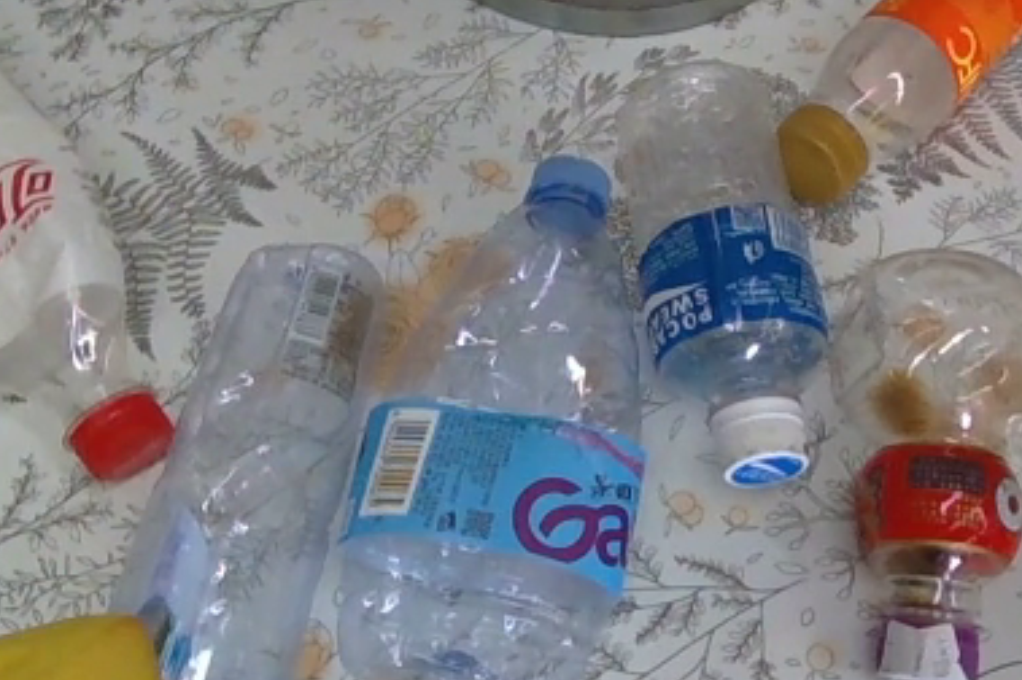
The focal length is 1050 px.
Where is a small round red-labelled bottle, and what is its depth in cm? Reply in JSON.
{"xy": [947, 338], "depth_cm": 35.6}
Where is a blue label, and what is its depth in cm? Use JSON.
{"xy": [527, 487], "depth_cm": 32.0}
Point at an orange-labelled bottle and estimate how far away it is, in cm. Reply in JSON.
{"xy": [923, 49], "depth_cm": 44.4}
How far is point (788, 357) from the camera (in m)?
0.361
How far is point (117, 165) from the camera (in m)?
0.426
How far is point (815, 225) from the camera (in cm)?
45.3
